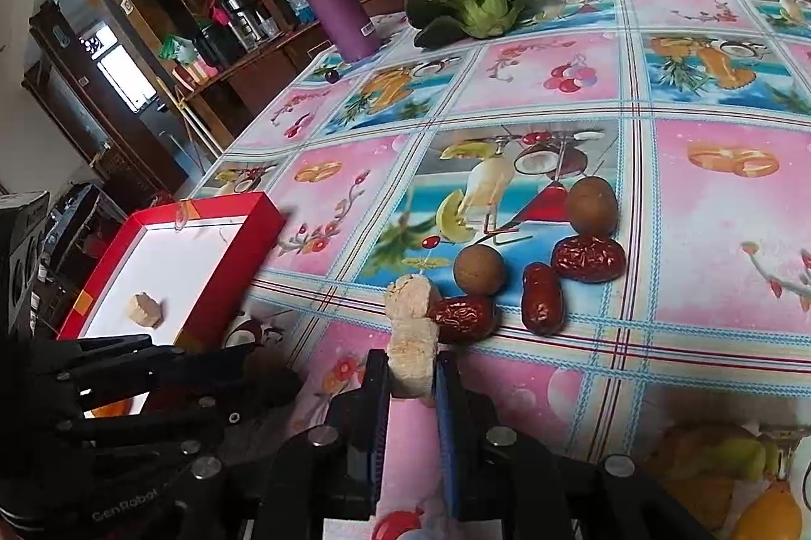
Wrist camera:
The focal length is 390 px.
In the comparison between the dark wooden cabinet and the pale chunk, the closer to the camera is the pale chunk.
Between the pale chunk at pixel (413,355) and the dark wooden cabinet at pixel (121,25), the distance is 2.499 m.
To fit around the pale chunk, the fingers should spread 0.015 m.
